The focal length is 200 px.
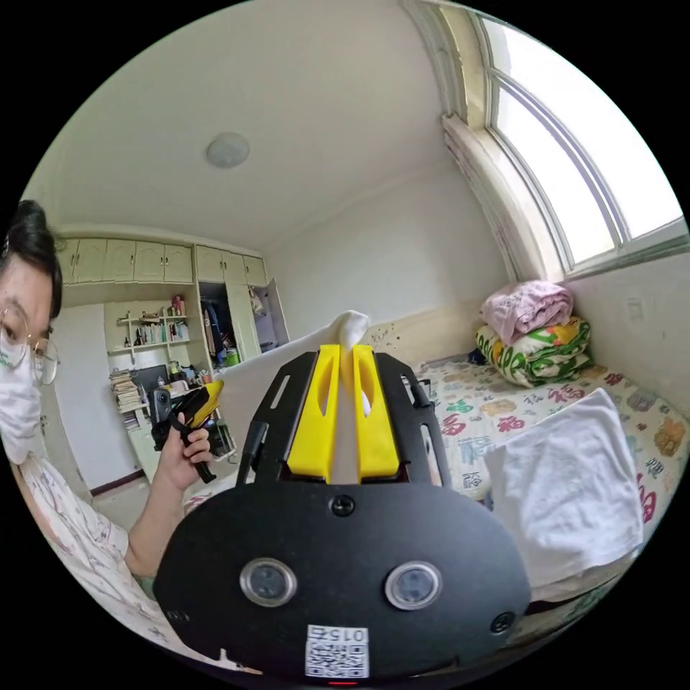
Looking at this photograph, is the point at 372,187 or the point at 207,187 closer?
the point at 207,187

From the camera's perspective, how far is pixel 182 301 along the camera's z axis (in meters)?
3.424

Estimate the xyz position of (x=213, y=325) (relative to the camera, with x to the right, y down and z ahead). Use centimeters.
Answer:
(-253.7, -47.2, 352.9)

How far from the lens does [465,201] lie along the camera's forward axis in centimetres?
251.8

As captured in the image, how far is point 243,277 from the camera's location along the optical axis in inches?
165.27

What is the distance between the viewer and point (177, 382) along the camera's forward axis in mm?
2806

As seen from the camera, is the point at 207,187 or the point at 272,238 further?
the point at 272,238

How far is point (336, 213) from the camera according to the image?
12.206 ft

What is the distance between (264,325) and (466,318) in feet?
14.298

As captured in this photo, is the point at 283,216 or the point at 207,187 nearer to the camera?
the point at 207,187

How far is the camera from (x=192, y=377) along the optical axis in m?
3.220

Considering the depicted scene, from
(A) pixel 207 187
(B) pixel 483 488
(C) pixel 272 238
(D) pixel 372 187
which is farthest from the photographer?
(C) pixel 272 238

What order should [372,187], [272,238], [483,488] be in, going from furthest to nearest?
[272,238]
[372,187]
[483,488]

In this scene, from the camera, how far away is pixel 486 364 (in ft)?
7.435

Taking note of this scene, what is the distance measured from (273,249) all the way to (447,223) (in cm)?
398.1

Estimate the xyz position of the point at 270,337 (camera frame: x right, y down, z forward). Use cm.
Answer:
(-176.9, -30.8, 483.6)

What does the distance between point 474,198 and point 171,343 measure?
6.170 m

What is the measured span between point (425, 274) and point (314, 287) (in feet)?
7.376

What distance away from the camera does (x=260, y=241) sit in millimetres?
4236

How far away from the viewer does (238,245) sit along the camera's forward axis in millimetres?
4085

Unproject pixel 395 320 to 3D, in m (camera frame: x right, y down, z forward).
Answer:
(0.951, -0.510, 3.477)

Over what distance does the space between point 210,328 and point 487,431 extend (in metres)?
4.346

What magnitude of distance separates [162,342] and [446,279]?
528.9cm
